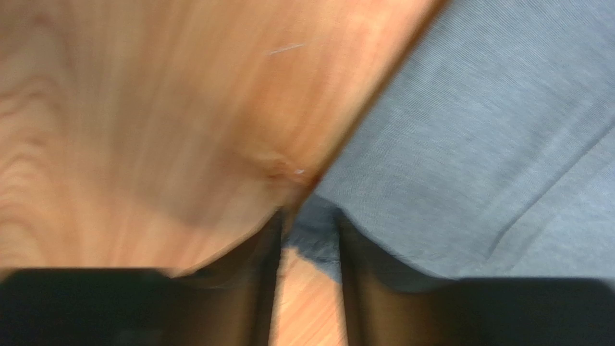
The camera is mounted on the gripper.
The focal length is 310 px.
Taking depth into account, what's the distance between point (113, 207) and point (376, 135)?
About 12.0cm.
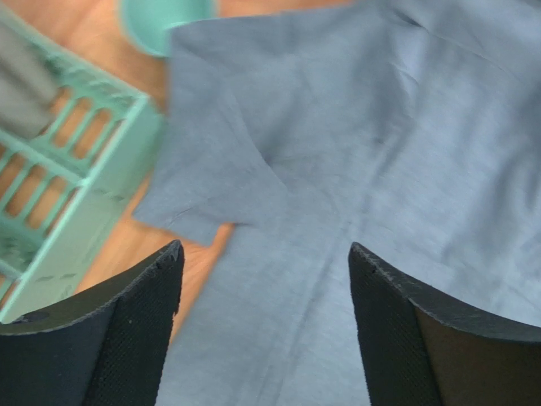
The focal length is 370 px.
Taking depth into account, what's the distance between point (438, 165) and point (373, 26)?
About 16.4cm.
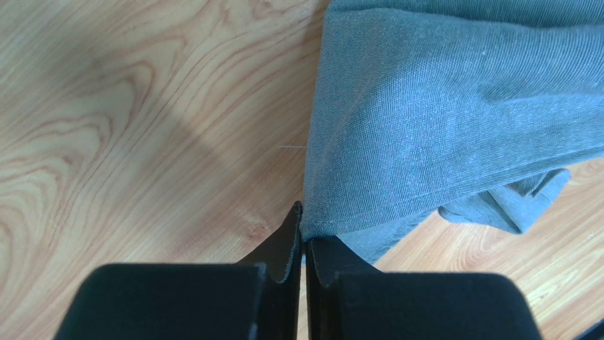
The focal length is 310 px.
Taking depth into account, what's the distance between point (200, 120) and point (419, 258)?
About 15.8cm.
